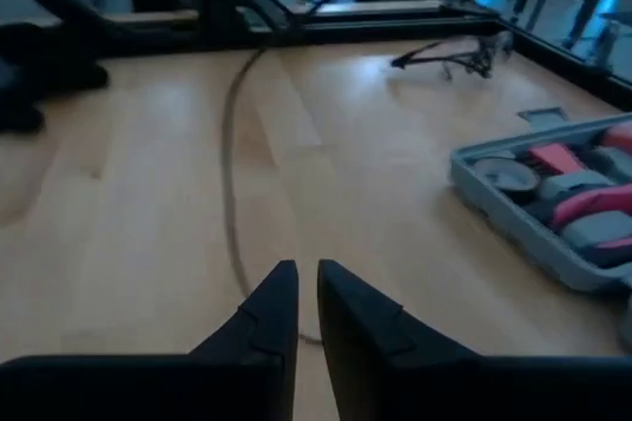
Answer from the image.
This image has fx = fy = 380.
(1) How far forward must the end effector still travel before its fingertips come level with the tool kit?
a) 1.4 centimeters
b) 3.1 centimeters
c) 14.3 centimeters
d) 6.7 centimeters
Solution: c)
(2) Left or right of the claw is the tool kit?
a) right
b) left
Solution: a)
